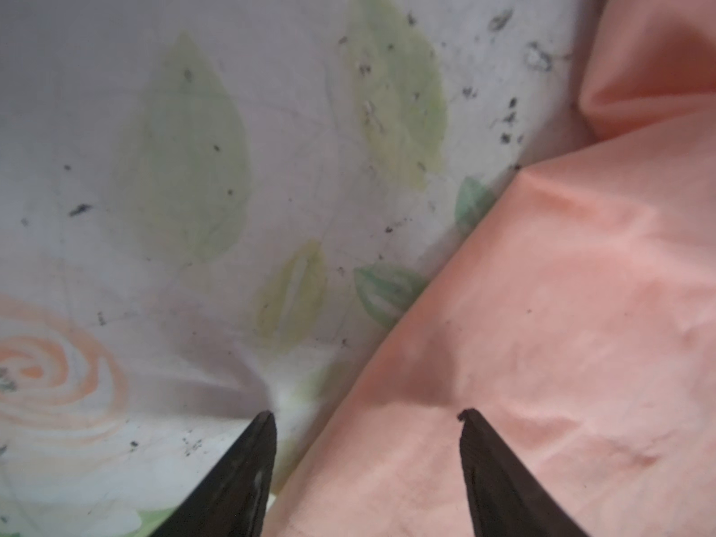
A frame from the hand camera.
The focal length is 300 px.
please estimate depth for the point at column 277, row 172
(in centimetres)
approximately 8 centimetres
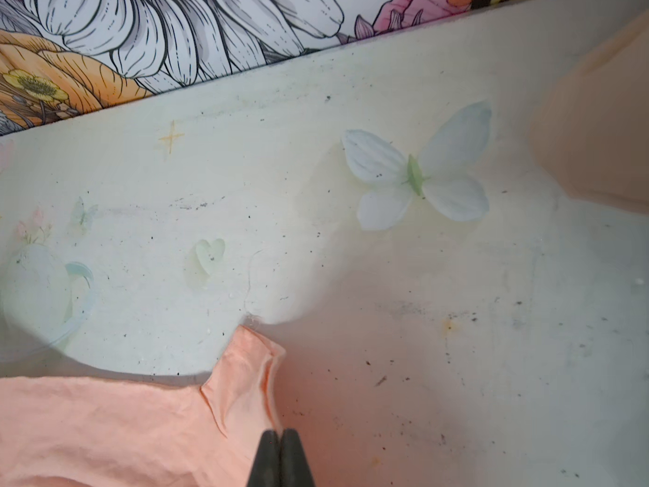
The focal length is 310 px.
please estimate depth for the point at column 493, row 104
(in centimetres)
approximately 25 centimetres
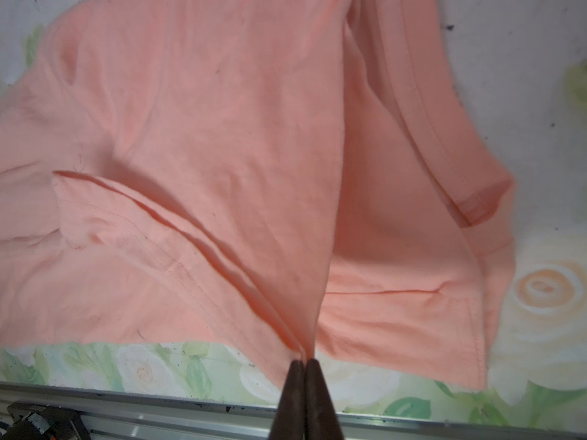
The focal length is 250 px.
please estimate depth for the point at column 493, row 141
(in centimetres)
approximately 11 centimetres
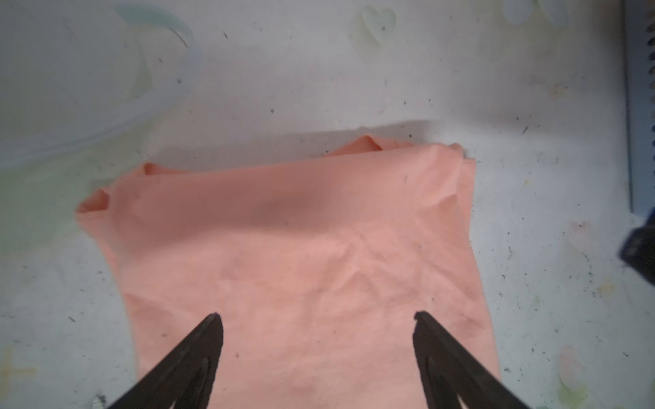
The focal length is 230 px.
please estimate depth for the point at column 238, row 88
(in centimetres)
approximately 19 centimetres
